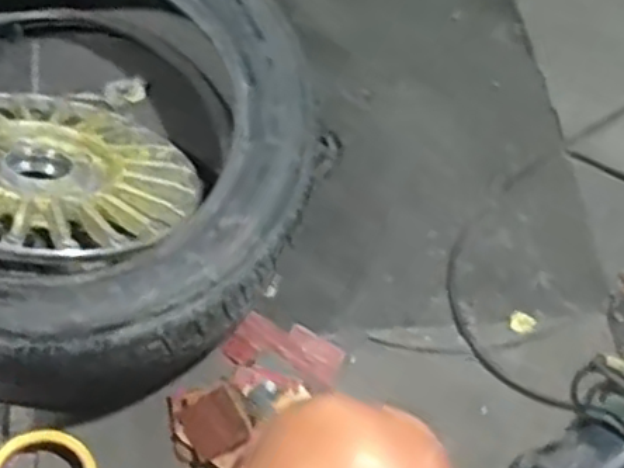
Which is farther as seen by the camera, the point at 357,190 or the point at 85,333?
the point at 357,190

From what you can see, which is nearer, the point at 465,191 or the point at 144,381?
the point at 144,381

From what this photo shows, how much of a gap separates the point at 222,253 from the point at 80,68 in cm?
38.7

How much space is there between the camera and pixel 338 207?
0.957 m

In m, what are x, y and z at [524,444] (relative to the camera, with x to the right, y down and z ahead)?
(0.207, 0.209, 0.886)

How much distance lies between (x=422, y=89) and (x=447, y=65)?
2.06 inches

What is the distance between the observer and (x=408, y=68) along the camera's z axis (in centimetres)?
106.1

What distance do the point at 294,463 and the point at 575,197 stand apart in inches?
28.18

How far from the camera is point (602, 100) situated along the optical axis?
3.592ft

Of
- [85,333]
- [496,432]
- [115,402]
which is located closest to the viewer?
[85,333]

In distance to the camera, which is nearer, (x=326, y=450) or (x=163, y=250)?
(x=326, y=450)

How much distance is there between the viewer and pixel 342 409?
0.402m

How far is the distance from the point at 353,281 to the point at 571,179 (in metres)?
0.293

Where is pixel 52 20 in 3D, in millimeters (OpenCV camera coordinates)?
(-296, -245, 940)

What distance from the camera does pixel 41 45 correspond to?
0.951 meters

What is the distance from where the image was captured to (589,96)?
108.8 centimetres

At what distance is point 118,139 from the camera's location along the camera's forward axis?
0.897 meters

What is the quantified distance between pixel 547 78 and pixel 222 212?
20.56 inches

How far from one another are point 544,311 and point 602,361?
0.243 ft

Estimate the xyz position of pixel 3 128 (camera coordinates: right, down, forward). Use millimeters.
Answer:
(-313, -108, 830)

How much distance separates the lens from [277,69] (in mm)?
819

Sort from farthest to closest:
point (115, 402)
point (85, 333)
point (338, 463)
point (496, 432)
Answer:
point (496, 432) → point (115, 402) → point (85, 333) → point (338, 463)

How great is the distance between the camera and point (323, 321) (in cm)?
89.6
